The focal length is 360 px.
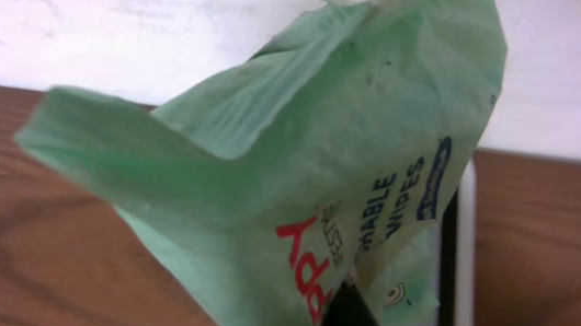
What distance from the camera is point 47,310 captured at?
0.189m

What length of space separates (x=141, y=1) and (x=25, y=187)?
0.145 meters

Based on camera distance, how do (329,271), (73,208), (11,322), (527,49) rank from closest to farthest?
(329,271) < (527,49) < (11,322) < (73,208)

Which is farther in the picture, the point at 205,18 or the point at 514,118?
the point at 514,118

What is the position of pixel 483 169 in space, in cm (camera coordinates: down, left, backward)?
(0.4, -12.8, -23.4)

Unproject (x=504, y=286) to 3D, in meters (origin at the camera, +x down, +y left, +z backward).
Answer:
(0.071, -0.123, -0.201)

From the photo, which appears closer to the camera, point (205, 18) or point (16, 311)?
point (205, 18)

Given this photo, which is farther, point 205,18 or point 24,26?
point 24,26

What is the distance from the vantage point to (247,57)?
0.180 m

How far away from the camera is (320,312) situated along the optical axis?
0.065 meters

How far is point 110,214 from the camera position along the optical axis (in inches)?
8.43

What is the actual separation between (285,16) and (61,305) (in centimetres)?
19.0

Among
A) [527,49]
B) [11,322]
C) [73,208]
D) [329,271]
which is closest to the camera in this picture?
[329,271]

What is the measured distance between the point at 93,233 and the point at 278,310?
18.8 centimetres

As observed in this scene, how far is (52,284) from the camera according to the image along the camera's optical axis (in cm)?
19.5

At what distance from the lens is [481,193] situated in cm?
22.7

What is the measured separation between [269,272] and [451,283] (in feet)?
0.320

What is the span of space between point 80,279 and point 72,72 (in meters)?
0.124

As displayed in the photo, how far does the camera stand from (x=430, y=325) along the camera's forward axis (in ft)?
0.415

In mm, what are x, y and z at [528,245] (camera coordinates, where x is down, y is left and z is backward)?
(50, -145, -213)

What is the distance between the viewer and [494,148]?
23.5cm

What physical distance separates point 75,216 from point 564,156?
31.2 cm

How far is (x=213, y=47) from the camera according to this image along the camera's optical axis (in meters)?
0.178
